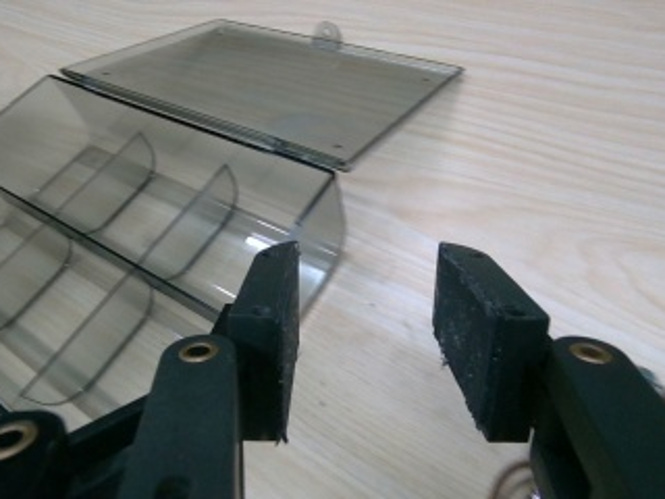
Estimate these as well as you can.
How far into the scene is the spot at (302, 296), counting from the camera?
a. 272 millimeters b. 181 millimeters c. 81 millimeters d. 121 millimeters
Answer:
b.
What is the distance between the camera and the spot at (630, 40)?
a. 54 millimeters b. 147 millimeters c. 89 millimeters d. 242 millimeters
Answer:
d.
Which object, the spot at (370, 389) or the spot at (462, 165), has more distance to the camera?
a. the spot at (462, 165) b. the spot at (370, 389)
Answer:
a.
